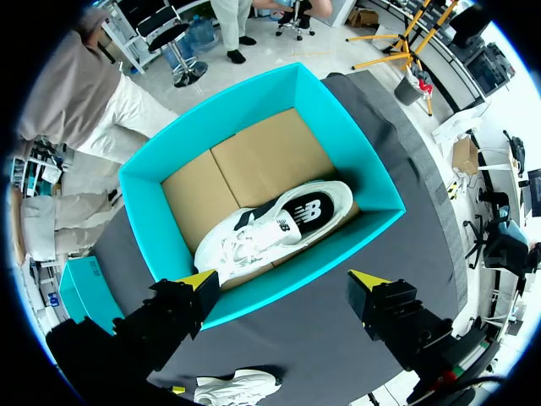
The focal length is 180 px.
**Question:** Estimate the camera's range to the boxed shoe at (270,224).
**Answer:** Approximately 10.2 inches.

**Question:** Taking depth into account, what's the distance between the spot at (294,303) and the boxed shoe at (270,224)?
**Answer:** Around 7.8 inches.

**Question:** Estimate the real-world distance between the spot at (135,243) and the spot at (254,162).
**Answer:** It's about 14.5 inches.

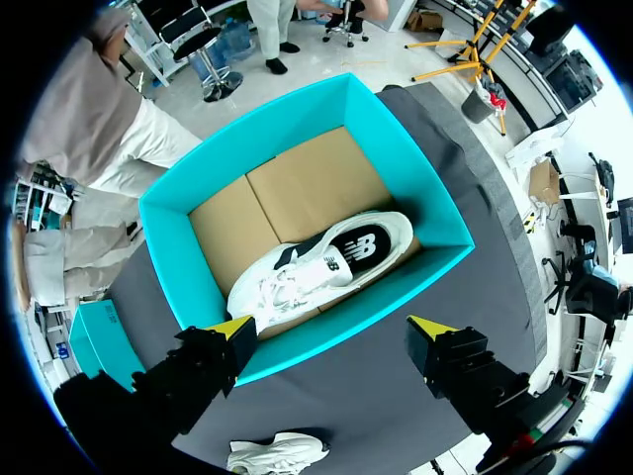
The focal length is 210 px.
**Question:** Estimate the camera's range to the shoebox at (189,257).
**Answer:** Approximately 11.3 inches.

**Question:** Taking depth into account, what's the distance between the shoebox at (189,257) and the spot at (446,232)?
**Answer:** Around 15.8 inches.

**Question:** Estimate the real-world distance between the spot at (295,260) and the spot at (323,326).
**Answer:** It's about 3.8 inches.

